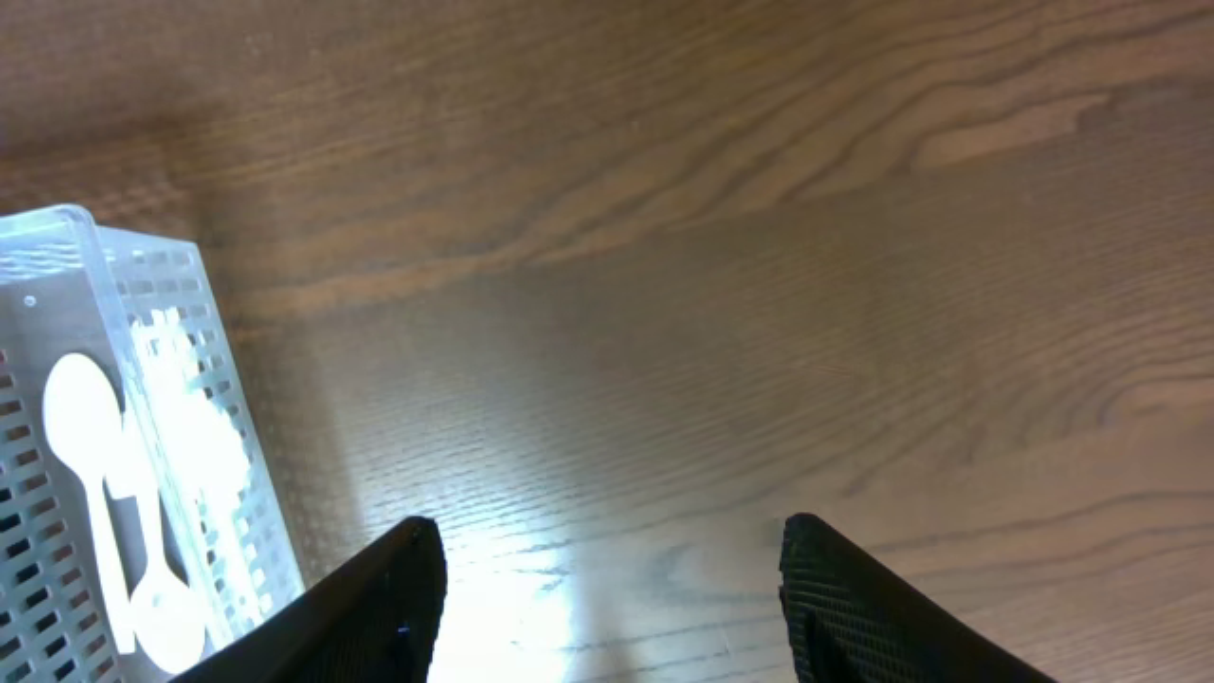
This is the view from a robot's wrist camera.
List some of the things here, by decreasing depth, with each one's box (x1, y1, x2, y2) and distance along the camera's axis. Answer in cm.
white plastic spoon: [121, 412, 205, 675], 33.5 cm
white plastic spoon: [44, 353, 135, 655], 32.5 cm
white plastic basket: [0, 207, 304, 683], 26.4 cm

